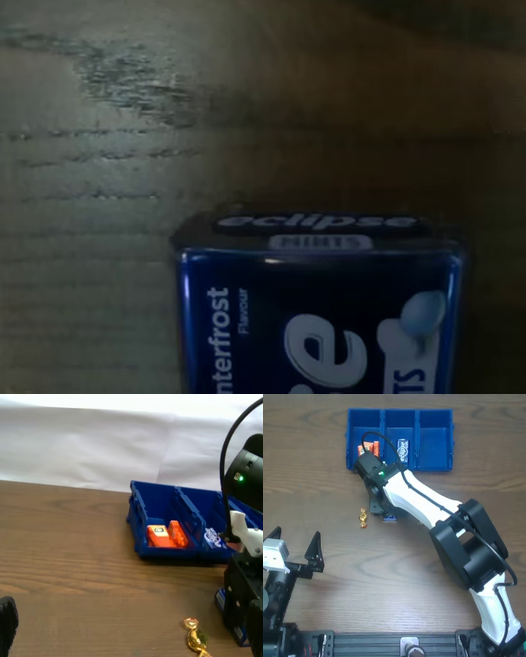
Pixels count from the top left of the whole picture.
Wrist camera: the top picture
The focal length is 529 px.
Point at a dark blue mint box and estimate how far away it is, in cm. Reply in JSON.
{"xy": [317, 375], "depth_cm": 6.9}
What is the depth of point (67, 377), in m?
0.097
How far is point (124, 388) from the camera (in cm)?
9.8
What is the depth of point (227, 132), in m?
0.085
